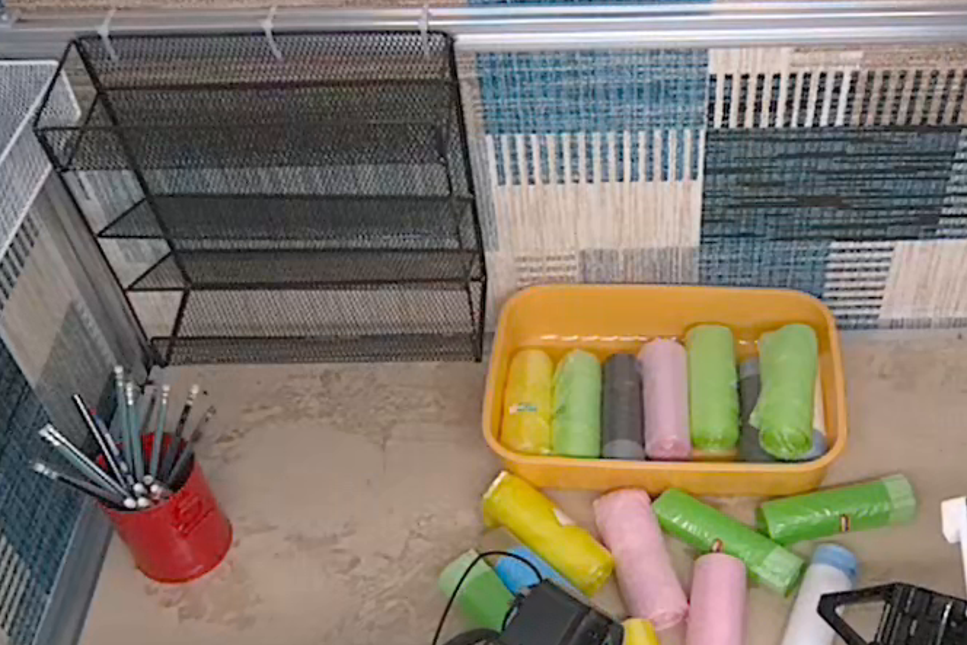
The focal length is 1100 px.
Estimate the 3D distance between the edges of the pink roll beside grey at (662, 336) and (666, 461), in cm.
14.1
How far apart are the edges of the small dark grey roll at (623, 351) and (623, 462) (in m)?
0.13
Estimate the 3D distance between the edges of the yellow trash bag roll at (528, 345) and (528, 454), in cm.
13.6
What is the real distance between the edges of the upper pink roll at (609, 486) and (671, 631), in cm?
15.2
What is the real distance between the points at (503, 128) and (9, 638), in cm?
66.1
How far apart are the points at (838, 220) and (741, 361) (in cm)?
18.0
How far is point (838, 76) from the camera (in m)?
1.03
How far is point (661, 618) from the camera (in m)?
0.98
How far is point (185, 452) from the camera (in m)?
0.99
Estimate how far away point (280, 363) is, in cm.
122.0
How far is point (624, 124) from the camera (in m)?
1.06
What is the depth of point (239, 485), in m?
1.14
